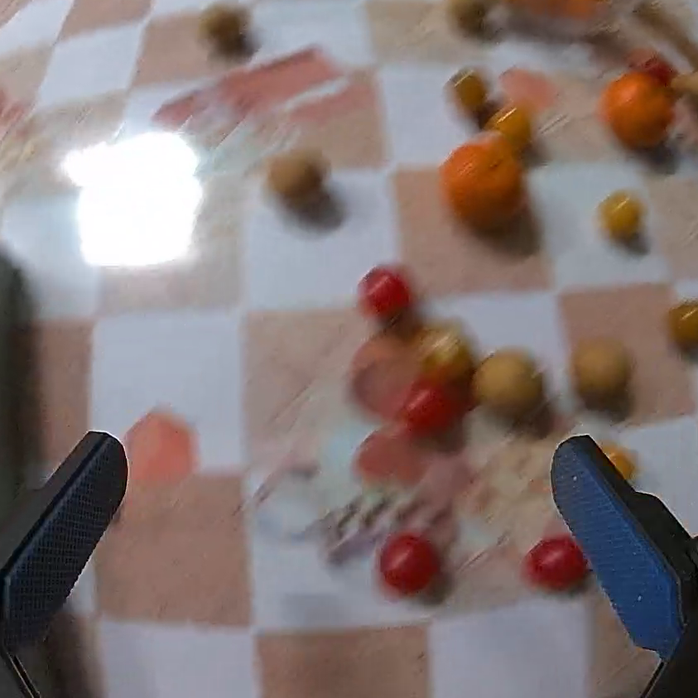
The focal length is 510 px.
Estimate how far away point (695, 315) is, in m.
0.179
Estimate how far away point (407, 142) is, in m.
0.230
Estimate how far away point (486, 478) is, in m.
0.178
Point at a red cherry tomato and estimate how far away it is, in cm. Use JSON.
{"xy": [406, 563], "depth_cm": 15.3}
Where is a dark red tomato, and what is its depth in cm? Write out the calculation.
Position in the image: (383, 290)
Edge pixels: (385, 267), (385, 320)
Apparent span = 320 - 267 = 53 px
Physical span ~ 2.0 cm
Depth = focal length * physical span / apparent span = 510 * 2.0 / 53 = 19.2 cm
